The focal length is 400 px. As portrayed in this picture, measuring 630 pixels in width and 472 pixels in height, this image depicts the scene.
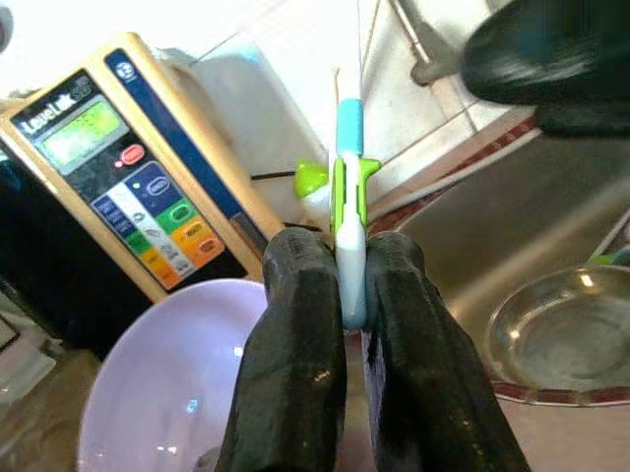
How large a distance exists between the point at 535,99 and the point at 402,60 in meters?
0.467

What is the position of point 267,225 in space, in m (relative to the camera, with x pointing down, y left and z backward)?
(-0.012, 0.047, -0.368)

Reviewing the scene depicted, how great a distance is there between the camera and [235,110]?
489 millimetres

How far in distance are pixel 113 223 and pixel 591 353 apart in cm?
43.1

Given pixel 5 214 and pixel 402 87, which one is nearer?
pixel 5 214

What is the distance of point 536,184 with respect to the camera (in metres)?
0.465

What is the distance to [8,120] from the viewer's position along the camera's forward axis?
30.8cm

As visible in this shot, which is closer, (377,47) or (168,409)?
(168,409)

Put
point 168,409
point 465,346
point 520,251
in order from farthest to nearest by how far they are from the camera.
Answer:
point 520,251
point 168,409
point 465,346

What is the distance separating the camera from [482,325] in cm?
42.4

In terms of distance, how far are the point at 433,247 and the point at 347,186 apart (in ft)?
1.281

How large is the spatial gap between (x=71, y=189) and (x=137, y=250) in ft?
0.236

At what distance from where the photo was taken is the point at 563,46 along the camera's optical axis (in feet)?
0.256

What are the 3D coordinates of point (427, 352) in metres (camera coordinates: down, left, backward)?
(0.017, -0.017, -0.061)

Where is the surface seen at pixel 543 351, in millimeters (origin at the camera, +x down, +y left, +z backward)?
(104, -210, -366)

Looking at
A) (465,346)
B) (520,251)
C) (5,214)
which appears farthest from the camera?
(520,251)

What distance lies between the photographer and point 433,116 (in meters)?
0.529

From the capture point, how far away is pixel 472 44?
0.293ft

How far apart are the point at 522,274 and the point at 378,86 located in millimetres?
290

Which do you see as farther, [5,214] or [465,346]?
[5,214]

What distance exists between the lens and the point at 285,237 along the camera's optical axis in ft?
0.311

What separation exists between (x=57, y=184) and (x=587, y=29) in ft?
1.198

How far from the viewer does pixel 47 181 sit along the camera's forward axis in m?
0.323
